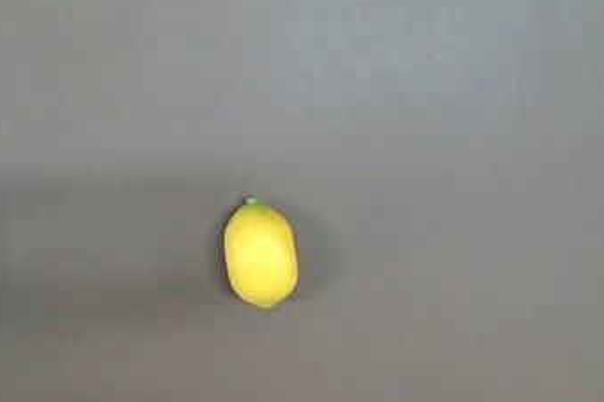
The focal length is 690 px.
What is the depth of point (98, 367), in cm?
63.2
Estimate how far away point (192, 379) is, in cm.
63.4
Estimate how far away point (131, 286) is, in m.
0.618
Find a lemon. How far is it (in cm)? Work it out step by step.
Pixel: (261, 259)
Opposite edges: (251, 198), (269, 307)
Size in the image = sqrt((269 - 251)^2 + (307 - 198)^2) = 110 px
Real size ≈ 9.1 cm
Distance = focal length * real size / size in the image = 690 * 9.1 / 110 = 57.1 cm
